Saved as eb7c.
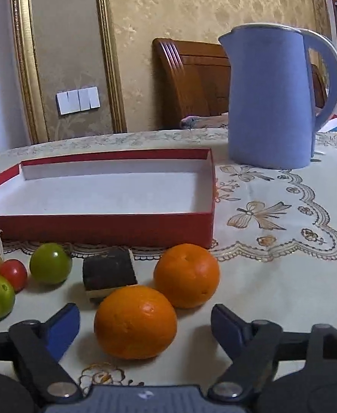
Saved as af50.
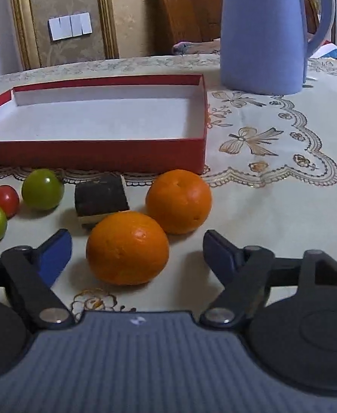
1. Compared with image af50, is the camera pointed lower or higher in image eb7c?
higher
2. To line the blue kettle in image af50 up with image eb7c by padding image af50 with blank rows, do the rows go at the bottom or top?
top
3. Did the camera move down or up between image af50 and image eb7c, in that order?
up
